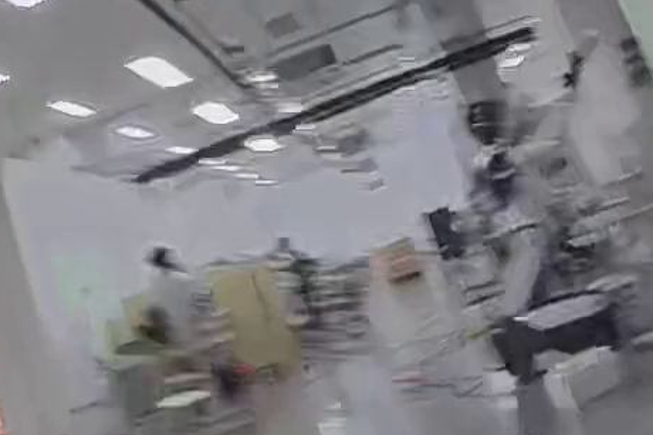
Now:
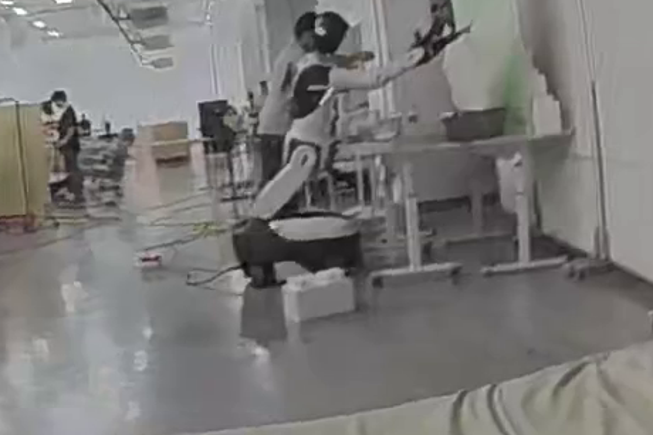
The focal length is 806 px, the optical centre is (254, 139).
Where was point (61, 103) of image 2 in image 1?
[287, 247]
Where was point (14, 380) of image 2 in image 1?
out of view
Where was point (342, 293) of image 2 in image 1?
[610, 369]
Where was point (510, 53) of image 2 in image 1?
out of view
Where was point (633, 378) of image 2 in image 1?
out of view
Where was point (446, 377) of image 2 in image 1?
out of view
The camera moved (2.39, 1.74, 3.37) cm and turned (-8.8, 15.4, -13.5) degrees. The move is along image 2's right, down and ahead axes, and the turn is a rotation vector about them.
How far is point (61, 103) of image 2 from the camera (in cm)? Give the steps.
Match in image 1: (287, 247)
Lens distortion: small
With the camera's turn undone = (287, 247) rotated by (8.8, -15.4, 13.5) degrees = (57, 103)
Disparity in x = 57 − 61 = -4 px, too small to triangulate
Depth ≈ 730.0 cm
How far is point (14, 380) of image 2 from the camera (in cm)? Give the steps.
Match in image 1: out of view, so can't triangulate
Depth ≈ 328.1 cm
